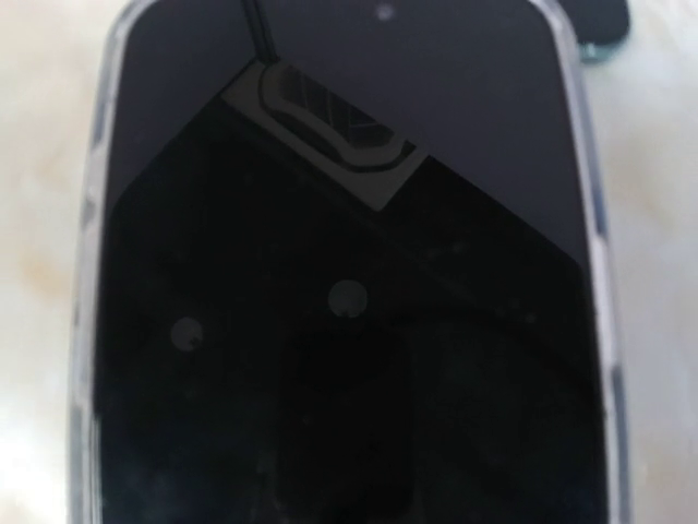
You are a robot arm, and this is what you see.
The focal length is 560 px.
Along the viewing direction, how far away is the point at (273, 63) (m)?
0.104 meters

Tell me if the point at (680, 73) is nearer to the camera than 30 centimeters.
Yes

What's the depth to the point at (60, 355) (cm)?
11.7 centimeters

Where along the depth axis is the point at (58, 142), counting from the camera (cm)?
12.5 centimeters

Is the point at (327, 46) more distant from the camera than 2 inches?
Yes

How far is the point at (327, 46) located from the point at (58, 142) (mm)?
71 millimeters

